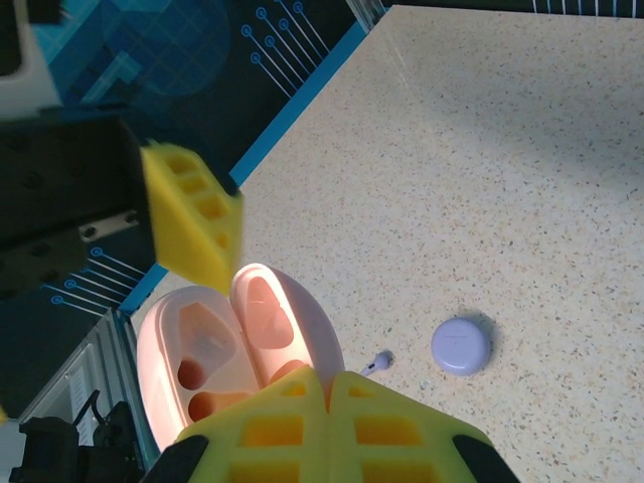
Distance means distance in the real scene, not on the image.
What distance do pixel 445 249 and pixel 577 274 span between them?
11.8 cm

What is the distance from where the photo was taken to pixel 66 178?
0.150 meters

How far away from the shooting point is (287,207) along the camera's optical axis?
57.5 centimetres

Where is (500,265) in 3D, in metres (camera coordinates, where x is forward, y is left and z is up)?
(0.363, -0.164, -0.018)

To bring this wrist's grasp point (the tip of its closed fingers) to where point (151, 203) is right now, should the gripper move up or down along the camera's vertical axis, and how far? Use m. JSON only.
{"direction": "up", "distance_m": 0.051}

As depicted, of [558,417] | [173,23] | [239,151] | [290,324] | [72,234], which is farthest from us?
[239,151]

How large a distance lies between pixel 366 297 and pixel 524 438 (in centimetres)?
19.2

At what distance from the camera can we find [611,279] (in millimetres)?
308

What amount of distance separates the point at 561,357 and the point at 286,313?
29.5cm

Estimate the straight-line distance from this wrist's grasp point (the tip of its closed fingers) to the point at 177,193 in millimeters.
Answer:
91

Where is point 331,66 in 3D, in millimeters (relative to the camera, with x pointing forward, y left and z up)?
(702, -15, 320)

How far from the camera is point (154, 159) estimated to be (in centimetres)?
14.6

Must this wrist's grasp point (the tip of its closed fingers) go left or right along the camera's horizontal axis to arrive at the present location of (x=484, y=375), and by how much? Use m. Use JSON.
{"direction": "right", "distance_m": 0.134}

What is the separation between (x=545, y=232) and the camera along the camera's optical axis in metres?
0.352

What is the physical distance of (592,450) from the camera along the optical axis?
0.883 feet

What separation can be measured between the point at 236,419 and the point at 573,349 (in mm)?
316

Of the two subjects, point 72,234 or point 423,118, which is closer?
point 72,234

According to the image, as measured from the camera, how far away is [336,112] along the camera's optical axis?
2.015 ft

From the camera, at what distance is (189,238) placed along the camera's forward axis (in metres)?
0.144

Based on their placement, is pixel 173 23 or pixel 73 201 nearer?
pixel 73 201

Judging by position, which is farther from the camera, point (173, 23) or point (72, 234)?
point (173, 23)

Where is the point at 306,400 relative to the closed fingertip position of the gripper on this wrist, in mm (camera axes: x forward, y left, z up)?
(-18, 5, 5)

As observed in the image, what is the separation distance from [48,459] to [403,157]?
1.726 ft

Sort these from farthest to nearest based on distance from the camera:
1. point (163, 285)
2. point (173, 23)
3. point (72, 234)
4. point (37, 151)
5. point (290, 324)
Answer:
point (163, 285) → point (173, 23) → point (72, 234) → point (37, 151) → point (290, 324)

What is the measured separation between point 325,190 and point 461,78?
0.225m

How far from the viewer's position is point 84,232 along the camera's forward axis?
0.163 metres

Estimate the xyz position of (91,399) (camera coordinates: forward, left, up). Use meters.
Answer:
(0.613, 0.365, -0.243)
